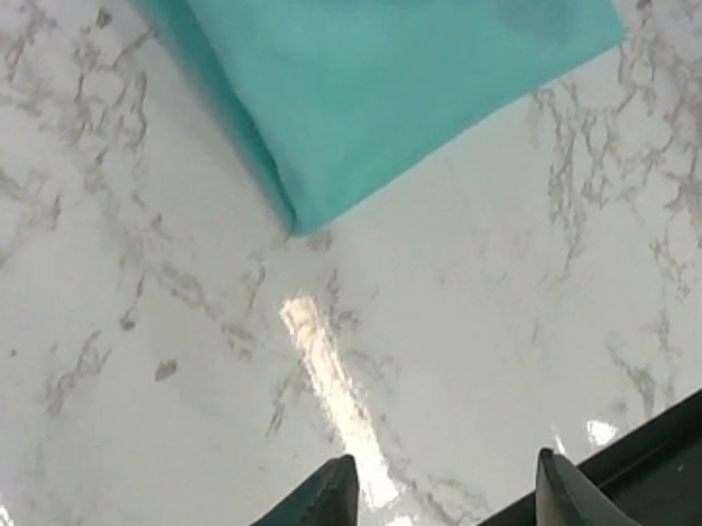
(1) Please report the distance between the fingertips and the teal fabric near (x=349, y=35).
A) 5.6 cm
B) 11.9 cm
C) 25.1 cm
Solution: C)
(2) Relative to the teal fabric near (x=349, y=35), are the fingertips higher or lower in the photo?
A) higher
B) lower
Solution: B)
